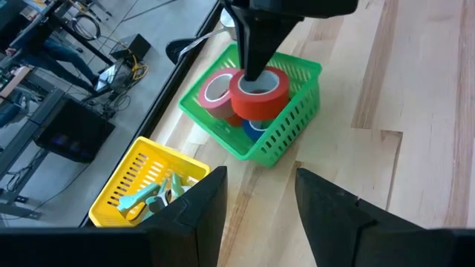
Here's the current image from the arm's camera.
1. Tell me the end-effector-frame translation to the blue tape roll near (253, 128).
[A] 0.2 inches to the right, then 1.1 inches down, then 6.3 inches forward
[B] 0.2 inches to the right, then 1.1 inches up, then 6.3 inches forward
[A]
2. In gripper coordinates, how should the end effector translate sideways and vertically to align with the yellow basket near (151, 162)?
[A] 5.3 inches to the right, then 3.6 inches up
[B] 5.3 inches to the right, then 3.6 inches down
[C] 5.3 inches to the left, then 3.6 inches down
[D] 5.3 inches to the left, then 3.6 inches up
[C]
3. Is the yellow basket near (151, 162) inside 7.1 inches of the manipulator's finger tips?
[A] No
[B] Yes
[A]
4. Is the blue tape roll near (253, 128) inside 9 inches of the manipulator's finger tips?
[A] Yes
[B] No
[A]
